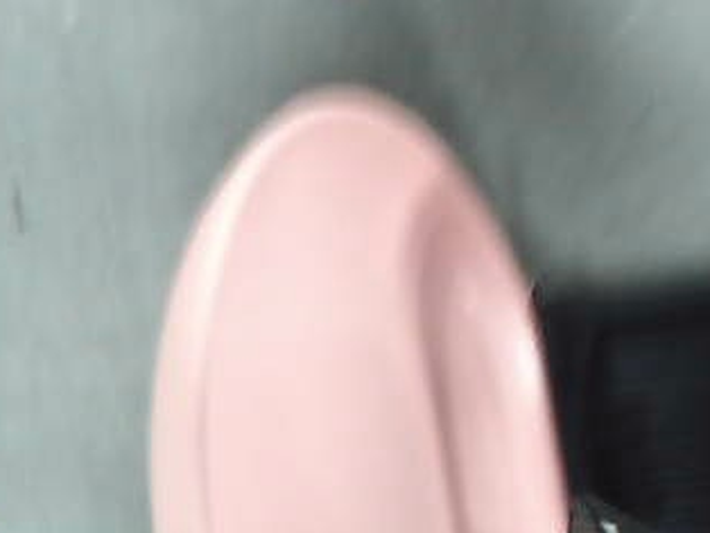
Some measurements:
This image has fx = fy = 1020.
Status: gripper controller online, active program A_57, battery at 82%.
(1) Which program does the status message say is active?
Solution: The active program is A_57.
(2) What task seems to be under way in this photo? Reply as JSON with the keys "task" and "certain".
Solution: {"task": "unclear; the camera is very close to a smooth, rounded object", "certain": false}
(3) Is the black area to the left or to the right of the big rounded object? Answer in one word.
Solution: Right
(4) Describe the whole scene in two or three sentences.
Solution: A smooth pink object with a rounded end and a raised rim fills much of the view, seen close up and blurry. Behind it is a plain grey-green surface. A very dark area lies at the right side.
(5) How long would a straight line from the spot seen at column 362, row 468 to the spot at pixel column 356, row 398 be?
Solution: 0.7 inches
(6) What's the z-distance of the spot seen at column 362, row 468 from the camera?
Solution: 10.4 inches
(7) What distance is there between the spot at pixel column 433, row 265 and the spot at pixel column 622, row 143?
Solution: 4.6 inches
